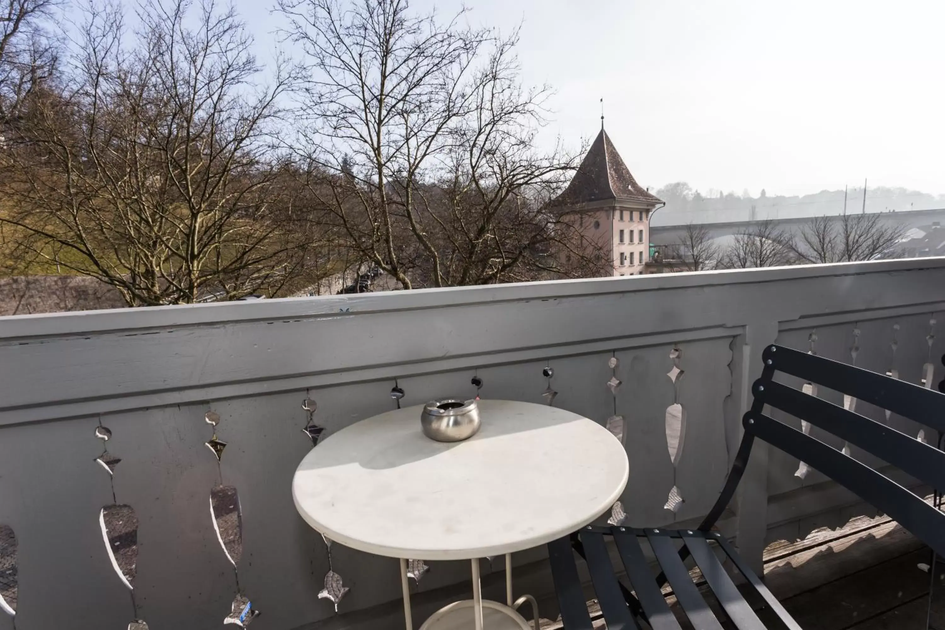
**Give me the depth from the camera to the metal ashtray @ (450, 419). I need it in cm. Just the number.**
101.6

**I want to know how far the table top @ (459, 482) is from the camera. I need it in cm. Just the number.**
90.6

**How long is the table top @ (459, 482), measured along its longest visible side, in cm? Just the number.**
56.7

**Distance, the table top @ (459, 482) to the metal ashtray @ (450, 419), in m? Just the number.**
0.141

